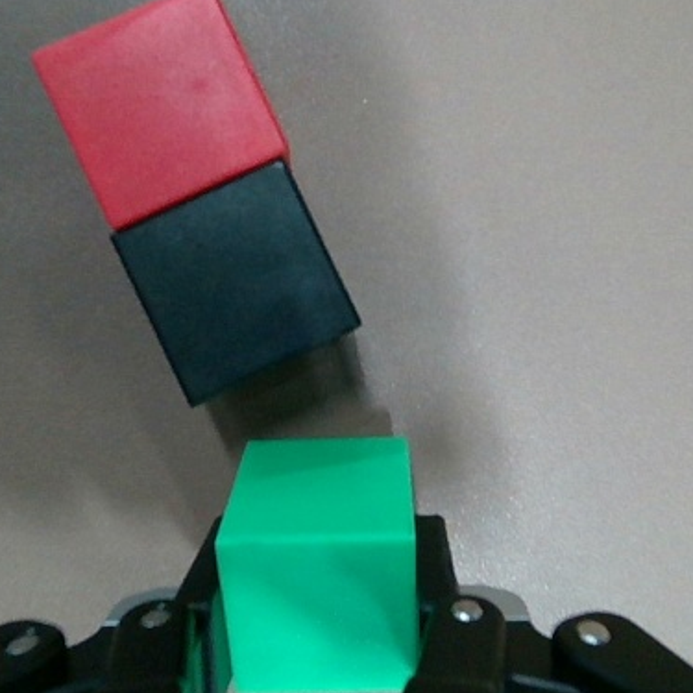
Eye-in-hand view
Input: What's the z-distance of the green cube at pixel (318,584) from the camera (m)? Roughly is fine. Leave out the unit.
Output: 0.13
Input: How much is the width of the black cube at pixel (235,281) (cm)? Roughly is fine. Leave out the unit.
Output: 3
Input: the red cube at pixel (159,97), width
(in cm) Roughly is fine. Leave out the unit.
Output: 3
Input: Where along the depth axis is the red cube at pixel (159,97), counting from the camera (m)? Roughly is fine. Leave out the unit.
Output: 0.12
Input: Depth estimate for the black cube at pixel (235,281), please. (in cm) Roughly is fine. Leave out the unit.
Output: 13
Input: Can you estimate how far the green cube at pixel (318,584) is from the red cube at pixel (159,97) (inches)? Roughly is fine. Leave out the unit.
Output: 4
